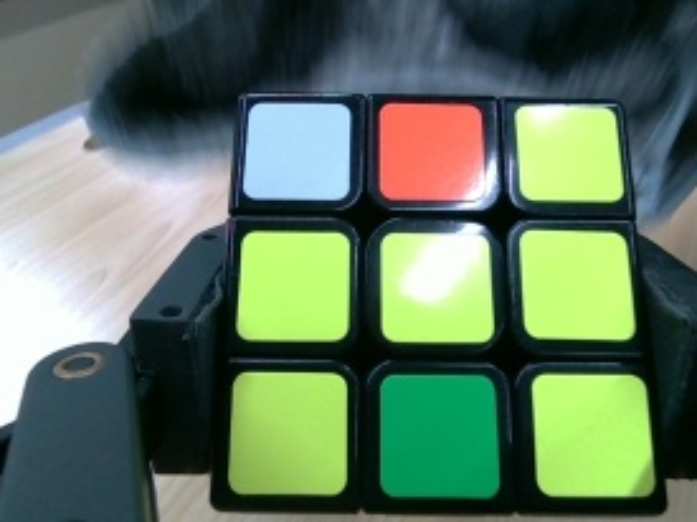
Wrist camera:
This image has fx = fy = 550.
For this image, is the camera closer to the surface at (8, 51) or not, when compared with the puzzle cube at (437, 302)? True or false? false
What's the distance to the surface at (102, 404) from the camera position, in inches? 2.5 in
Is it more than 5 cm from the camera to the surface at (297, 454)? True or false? true
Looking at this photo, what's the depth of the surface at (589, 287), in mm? 73 mm
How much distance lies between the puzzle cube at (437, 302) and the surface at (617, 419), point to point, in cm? 2.7 cm
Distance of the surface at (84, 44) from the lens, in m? 1.600 m
